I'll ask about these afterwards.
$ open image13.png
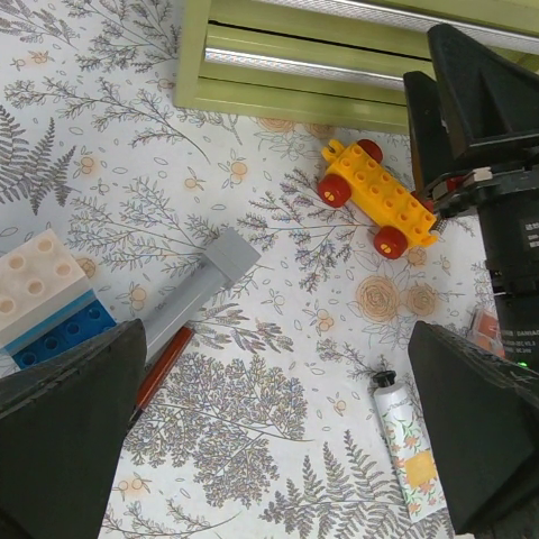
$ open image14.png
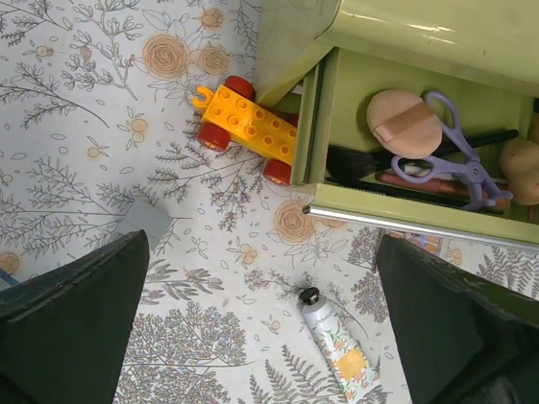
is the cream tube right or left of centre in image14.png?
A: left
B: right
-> B
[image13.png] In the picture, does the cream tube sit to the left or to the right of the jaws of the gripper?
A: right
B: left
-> A
